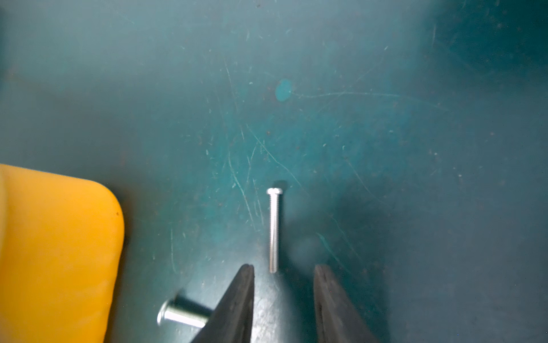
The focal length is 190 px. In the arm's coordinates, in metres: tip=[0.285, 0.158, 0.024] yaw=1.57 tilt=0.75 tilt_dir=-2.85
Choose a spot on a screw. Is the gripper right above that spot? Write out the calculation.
Screw: pixel (274, 192)
Where the gripper would land: (282, 272)
Error right in the picture ≈ -0.003 m
Error up in the picture ≈ 0.042 m
Picture right, in the arm's axes = (cos(yaw), sin(yaw)) = (cos(1.57), sin(1.57)) = (0.001, 1.000)
Picture up, in the arm's axes = (-sin(yaw), cos(yaw)) = (-1.000, 0.001)
Move = error right · picture right + error up · picture up = -0.003 · (0.001, 1.000) + 0.042 · (-1.000, 0.001) = (-0.042, -0.003) m
Goal = tip + move = (0.285, 0.158) + (-0.042, -0.003) = (0.243, 0.155) m
Distance to move = √((-0.042)² + (-0.003)²) = 0.042 m
Lined up (within 0.02 m)? 0.042 ≥ 0.02, so no
